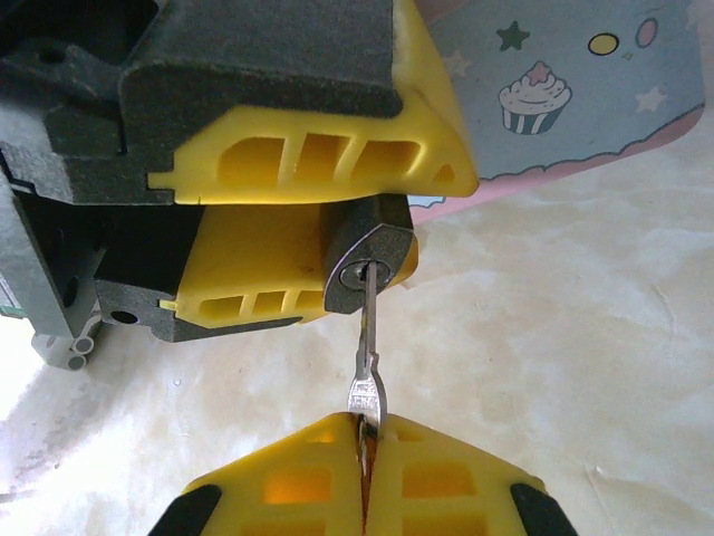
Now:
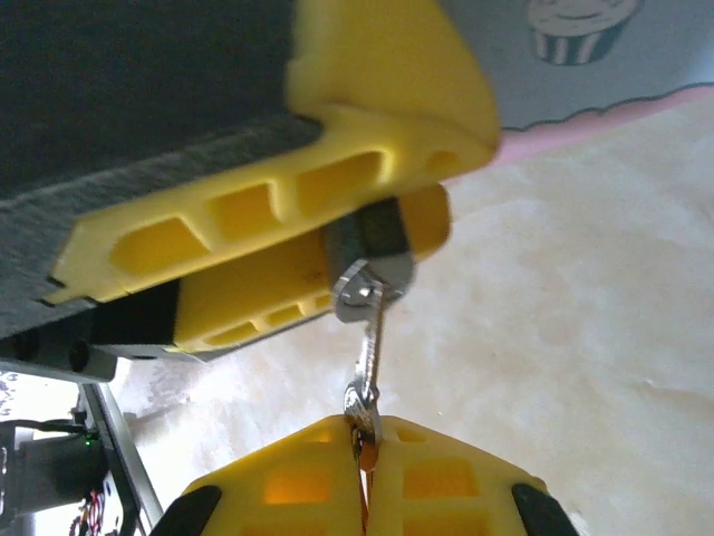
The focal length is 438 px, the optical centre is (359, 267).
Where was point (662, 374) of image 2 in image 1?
[613, 462]
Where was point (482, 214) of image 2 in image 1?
[438, 283]
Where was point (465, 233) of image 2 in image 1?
[418, 300]
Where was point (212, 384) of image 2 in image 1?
[95, 450]
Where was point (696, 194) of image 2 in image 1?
[649, 276]
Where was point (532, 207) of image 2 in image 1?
[489, 278]
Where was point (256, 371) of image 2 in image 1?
[152, 436]
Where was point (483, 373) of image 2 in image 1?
hidden
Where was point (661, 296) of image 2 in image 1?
[614, 374]
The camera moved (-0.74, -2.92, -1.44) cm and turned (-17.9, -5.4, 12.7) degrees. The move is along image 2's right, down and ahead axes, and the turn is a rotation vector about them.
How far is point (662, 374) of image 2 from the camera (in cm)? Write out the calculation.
Same point in image 1: (613, 462)
Lens distortion: small
With the camera's turn undone = (613, 462) rotated by (17.9, 5.4, -12.7) degrees = (674, 259)
Parallax in y = 259 − 374 = -115 px
Pixels from centre = 259 − 267 = -8 px
Depth = (focal length × move down − pixels from centre × move ahead) / parallax = (438 × (-2.92) − (-8) × (-1.44)) / (-115) = (-1278.96 − 11.52) / (-115) = -1290.48 / (-115) = 11.2 cm
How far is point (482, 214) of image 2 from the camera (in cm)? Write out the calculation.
Same point in image 1: (438, 283)
Lens distortion: small
With the camera's turn undone = (438, 283) rotated by (17.9, 5.4, -12.7) degrees = (472, 119)
Parallax in y = 119 − 214 = -95 px
Pixels from centre = 119 − 267 = -148 px
Depth = (focal length × move down − pixels from centre × move ahead) / parallax = (438 × (-2.92) − (-148) × (-1.44)) / (-95) = (-1278.96 − 213.12) / (-95) = -1492.08 / (-95) = 15.7 cm
